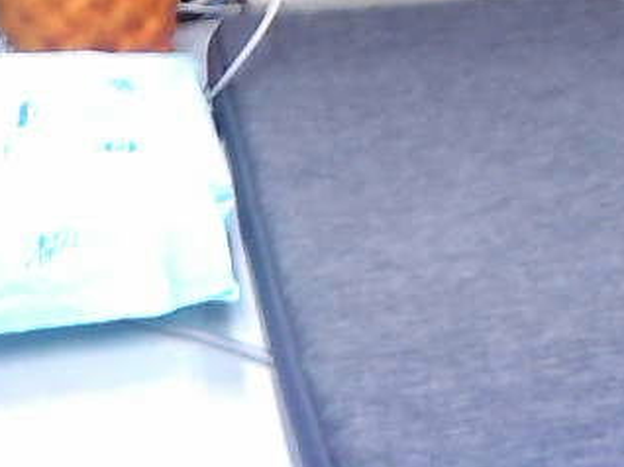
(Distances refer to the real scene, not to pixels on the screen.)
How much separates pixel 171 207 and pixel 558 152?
0.183 metres

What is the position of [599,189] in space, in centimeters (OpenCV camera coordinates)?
(12.4, -1.9, 37.4)

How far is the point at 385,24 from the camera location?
21.56 inches

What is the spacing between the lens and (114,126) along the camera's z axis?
1.247 feet

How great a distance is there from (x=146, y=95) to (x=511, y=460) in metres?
0.245

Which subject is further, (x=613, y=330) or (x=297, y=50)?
(x=297, y=50)

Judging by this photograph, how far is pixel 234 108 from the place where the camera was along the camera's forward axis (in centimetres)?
45.4

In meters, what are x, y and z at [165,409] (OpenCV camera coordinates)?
(-0.049, 0.059, 0.307)

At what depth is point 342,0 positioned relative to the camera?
22.83 inches

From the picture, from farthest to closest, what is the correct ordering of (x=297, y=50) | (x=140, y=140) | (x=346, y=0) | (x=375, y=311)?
(x=346, y=0)
(x=297, y=50)
(x=140, y=140)
(x=375, y=311)

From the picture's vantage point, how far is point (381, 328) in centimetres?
29.7

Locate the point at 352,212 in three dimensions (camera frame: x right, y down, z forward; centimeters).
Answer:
(1.6, -0.8, 36.5)

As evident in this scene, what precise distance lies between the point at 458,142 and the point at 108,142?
0.158 meters

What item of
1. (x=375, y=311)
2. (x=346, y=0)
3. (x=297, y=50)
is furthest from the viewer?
(x=346, y=0)

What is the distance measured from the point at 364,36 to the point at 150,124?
193 mm

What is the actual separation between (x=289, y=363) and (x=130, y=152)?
0.387 feet

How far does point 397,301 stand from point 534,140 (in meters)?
0.147

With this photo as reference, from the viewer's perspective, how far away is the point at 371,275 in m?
0.324

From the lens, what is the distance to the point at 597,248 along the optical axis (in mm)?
333

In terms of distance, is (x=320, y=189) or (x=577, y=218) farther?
(x=320, y=189)

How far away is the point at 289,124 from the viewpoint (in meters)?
0.436

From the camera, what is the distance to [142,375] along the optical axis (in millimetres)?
323
